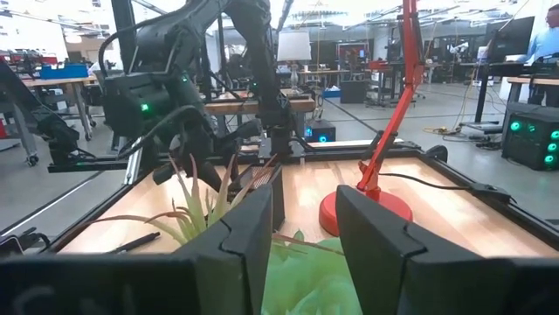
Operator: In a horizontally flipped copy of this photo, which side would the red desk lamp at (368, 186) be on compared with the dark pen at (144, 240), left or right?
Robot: Left.
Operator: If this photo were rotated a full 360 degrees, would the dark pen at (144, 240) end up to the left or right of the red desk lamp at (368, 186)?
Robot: Left.
